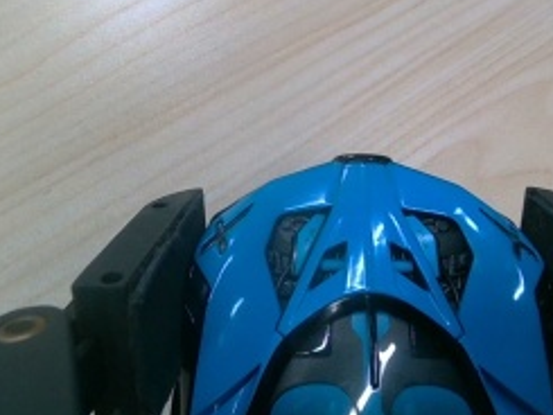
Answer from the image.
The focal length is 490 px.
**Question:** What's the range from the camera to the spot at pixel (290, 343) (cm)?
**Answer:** 7.4 cm

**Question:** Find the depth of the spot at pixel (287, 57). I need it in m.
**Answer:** 0.159 m

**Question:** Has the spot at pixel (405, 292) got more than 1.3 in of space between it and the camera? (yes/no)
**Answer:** yes

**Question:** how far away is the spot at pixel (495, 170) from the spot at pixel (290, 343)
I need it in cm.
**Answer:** 10.1 cm

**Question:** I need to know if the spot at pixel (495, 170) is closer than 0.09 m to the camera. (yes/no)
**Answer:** no

